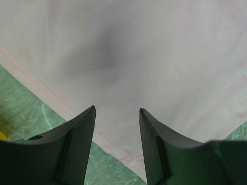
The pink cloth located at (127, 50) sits 7.9 in from the camera.
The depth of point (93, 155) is 9.9 in.
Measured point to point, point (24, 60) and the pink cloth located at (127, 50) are 4.9 in apart.
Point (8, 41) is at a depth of 6.5 in.
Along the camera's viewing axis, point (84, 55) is 7.5 in out.
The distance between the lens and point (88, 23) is 7.0 in.
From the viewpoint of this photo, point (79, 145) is 3.9 in away.
